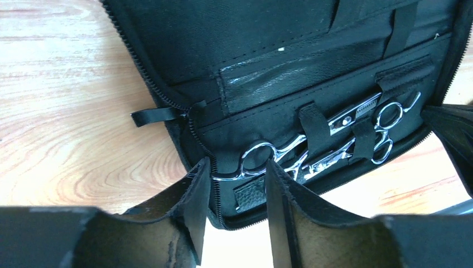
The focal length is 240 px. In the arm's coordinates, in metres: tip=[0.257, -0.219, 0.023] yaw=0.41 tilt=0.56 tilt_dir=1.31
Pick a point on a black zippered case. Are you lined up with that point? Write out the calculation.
Black zippered case: pixel (251, 33)
Spot straight below the gripper: (233, 157)
Error right in the image ≈ 0.008 m
Error up in the image ≈ 0.074 m
Image right, in the arm's axes = (cos(yaw), sin(yaw)) = (cos(0.41), sin(0.41)) = (0.917, 0.399)
Image up, in the arm's axes = (-sin(yaw), cos(yaw)) = (-0.399, 0.917)
Move = error right × image right + error up × image up = 0.008 × (0.917, 0.399) + 0.074 × (-0.399, 0.917) = (-0.022, 0.071) m
New position = tip + move = (0.257, -0.219) + (-0.022, 0.071) = (0.235, -0.148) m
Distance to move = √((-0.022)² + 0.071²) = 0.074 m
Lined up (within 0.02 m)? 0.074 ≥ 0.02, so no
